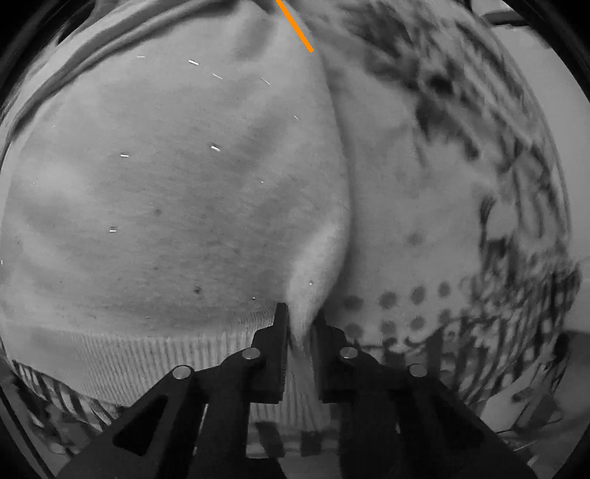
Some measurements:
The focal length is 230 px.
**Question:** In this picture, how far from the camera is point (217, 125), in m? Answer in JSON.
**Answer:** {"result_m": 0.115}

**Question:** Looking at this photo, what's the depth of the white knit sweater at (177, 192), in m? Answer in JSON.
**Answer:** {"result_m": 0.113}

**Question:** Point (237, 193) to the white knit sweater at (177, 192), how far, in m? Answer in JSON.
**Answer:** {"result_m": 0.036}

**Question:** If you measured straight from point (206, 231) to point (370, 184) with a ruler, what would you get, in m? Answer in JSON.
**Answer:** {"result_m": 0.102}

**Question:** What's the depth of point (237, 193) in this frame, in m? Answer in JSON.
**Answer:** {"result_m": 0.117}

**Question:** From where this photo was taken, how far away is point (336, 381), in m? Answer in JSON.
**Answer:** {"result_m": 0.068}

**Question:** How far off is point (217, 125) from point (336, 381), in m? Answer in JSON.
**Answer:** {"result_m": 0.144}

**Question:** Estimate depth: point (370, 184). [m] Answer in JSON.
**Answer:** {"result_m": 0.132}

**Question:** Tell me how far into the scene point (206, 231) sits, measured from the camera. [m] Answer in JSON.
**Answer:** {"result_m": 0.115}

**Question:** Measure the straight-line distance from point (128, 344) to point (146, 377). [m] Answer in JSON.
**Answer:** {"result_m": 0.025}

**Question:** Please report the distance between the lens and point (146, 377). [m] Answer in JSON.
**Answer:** {"result_m": 0.105}

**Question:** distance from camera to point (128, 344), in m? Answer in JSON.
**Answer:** {"result_m": 0.107}

